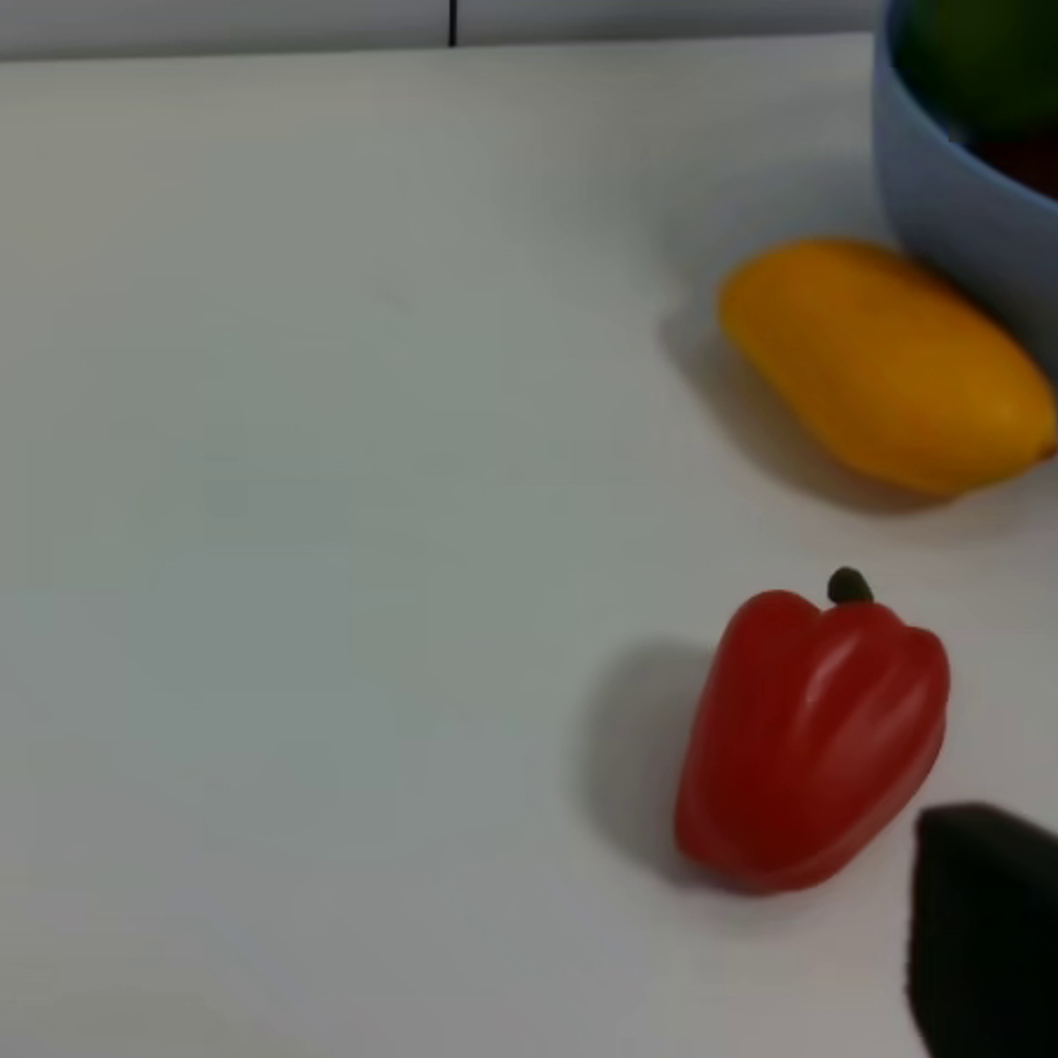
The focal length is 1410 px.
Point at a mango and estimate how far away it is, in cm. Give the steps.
Position in the image: (886, 369)
Edge pixels: (813, 439), (957, 296)
Apparent size = √((957 − 813)² + (439 − 296)²) = 203 px
Actual size ≈ 5.8 cm
Depth = focal length × actual size / apparent size = 1410 × 5.8 / 203 = 40.3 cm
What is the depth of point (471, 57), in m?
0.58
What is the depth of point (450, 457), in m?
0.43
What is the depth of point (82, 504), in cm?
41.6
